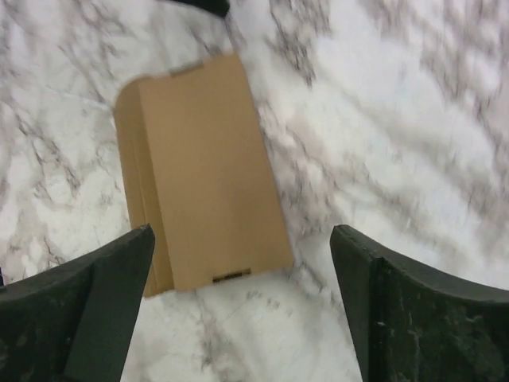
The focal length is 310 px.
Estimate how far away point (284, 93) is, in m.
0.300
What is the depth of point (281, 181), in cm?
28.8
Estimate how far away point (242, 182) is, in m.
0.240
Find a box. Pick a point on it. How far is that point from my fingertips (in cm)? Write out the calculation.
Where the fingertips would meet: pixel (241, 231), depth ≈ 14.9 cm
Box: pixel (196, 171), depth ≈ 24.8 cm
Forward = object depth - fingertip depth = 24.8 - 14.9 = 9.9 cm
Right of the fingertips ≈ -4.0 cm
Down from the fingertips ≈ -3.5 cm
Distance = √(forward² + right² + down²) = √(9.9² + (-4.0)² + (-3.5)²) = 11.2 cm
